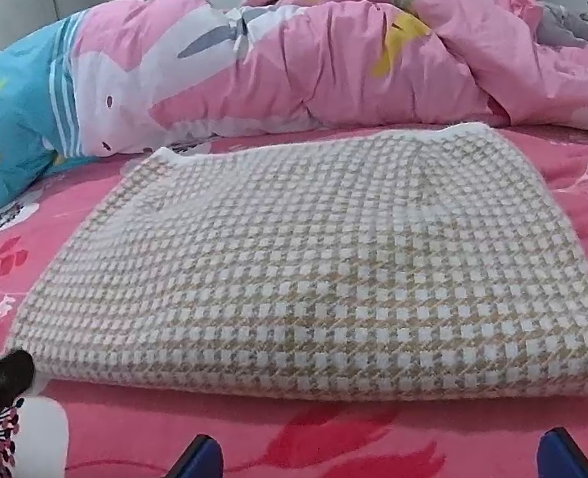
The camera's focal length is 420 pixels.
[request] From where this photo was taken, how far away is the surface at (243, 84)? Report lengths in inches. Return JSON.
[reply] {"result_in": 22.9}
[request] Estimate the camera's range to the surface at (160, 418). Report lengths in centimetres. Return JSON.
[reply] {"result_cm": 25.1}
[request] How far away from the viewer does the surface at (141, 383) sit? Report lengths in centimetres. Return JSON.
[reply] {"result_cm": 25.7}
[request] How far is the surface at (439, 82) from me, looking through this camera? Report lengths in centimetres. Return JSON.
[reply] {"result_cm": 52.8}
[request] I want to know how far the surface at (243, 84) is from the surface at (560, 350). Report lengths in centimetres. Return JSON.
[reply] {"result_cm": 53.8}
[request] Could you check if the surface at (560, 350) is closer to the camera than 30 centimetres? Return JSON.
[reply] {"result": true}
